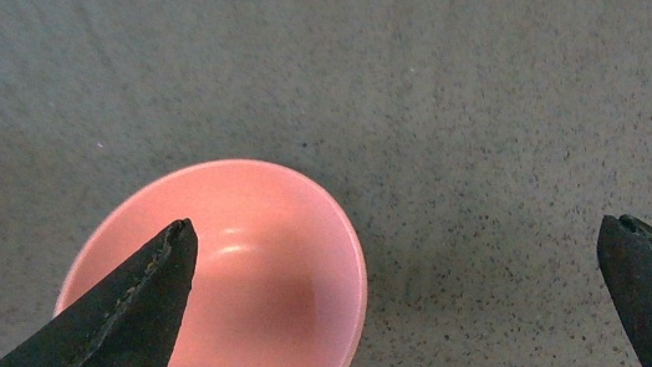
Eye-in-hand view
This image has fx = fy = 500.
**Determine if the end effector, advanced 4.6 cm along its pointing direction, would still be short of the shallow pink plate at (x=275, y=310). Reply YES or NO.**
YES

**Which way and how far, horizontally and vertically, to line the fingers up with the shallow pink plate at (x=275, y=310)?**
4.4 cm to the left, 15.3 cm down

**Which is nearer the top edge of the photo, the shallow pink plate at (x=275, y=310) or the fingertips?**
the fingertips

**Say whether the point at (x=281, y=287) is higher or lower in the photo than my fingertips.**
lower

